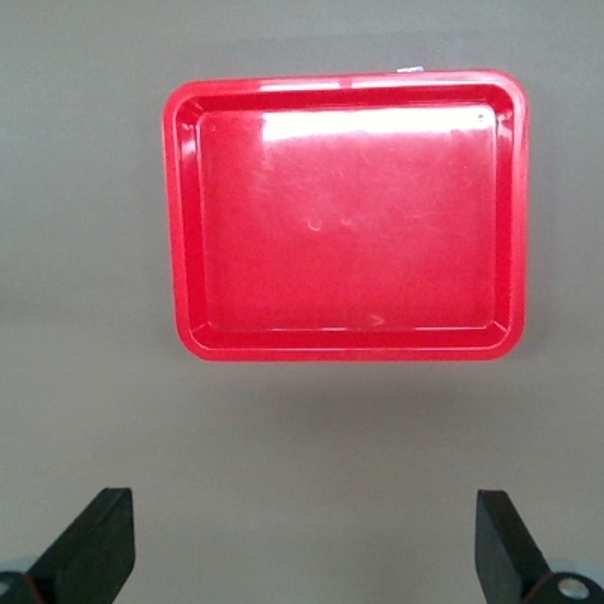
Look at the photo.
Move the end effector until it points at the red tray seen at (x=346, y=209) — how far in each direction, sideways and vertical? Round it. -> 0.01 m to the right; 0.10 m up.
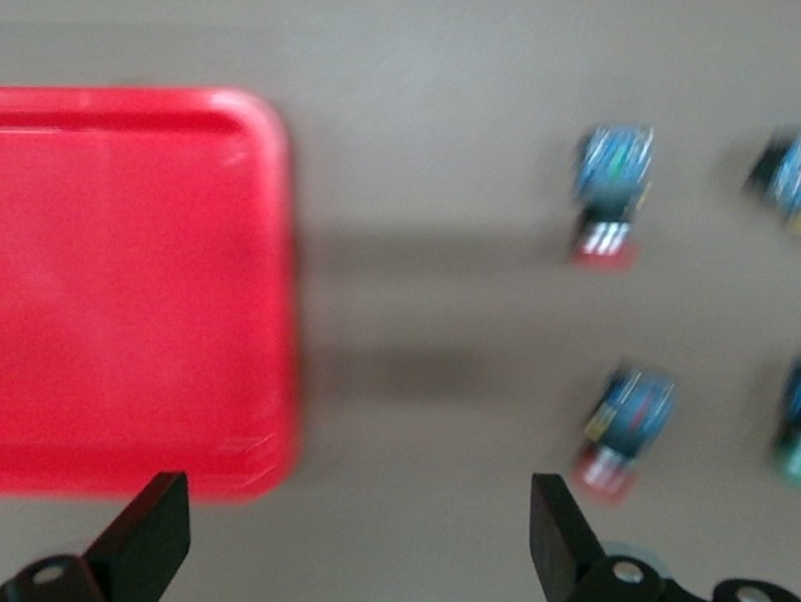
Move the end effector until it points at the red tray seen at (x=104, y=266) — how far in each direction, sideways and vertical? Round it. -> 0.18 m to the left; 0.04 m up.
